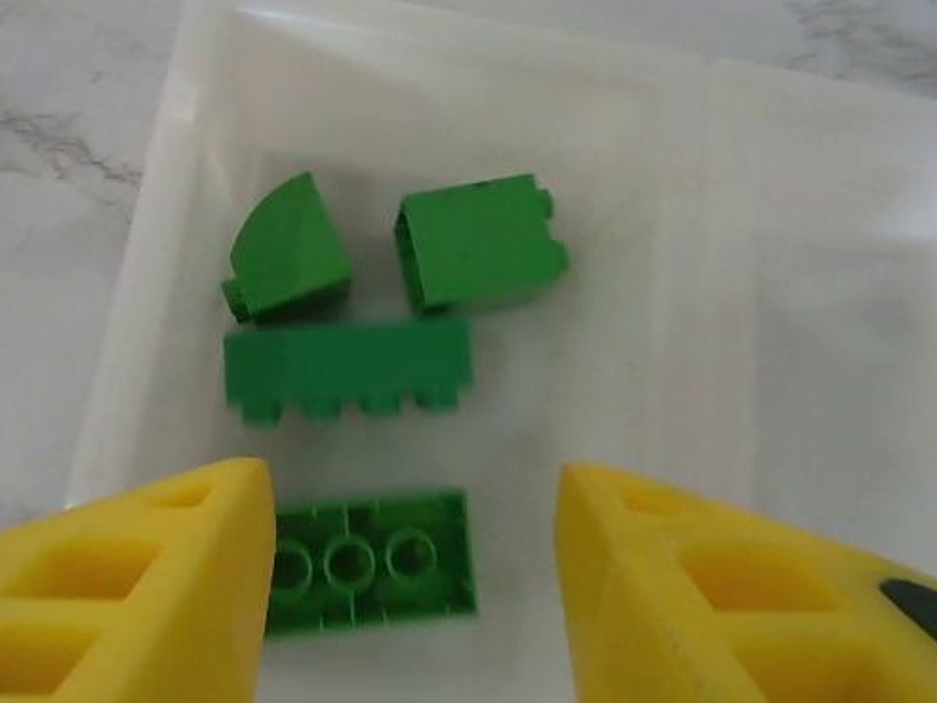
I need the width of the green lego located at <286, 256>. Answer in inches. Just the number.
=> 1.1
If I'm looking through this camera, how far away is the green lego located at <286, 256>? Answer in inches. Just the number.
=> 7.8
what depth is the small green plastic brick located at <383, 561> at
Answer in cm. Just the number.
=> 19.3
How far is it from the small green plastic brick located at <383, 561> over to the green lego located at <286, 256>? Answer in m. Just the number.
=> 0.083
